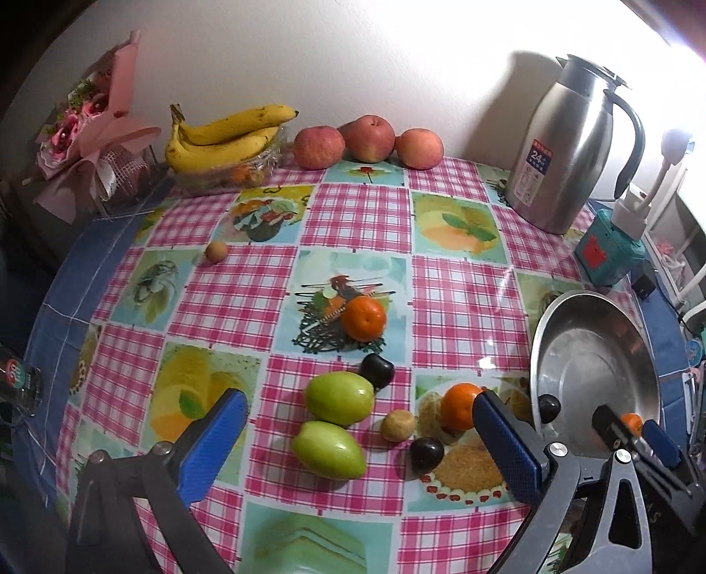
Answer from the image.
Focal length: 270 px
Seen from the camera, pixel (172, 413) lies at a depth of 20 centimetres.
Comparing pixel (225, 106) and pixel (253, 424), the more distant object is pixel (225, 106).
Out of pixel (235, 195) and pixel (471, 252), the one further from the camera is pixel (235, 195).
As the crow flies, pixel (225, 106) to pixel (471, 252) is 48 centimetres.
